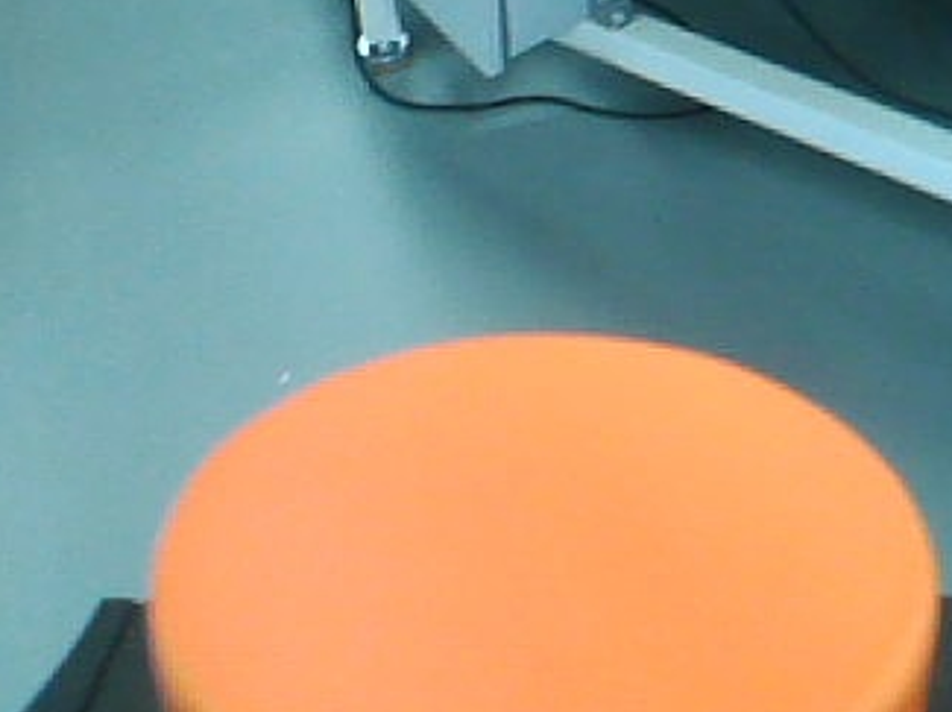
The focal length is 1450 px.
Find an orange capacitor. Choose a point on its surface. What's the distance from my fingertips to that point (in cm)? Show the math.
Where the fingertips would meet: at (553, 678), depth ≈ 12.0 cm
Orange capacitor: at (543, 687), depth ≈ 7.4 cm
Ahead = object depth - fingertip depth = 7.4 - 12.0 = -4.6 cm
Right of the fingertips ≈ -0.1 cm
Down from the fingertips ≈ -1.1 cm
Straight-line distance = √(ahead² + right² + down²) = √((-4.6)² + (-0.1)² + (-1.1)²) = 4.7 cm
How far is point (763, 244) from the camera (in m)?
1.45
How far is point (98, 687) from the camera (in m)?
0.10
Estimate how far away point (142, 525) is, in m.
1.24
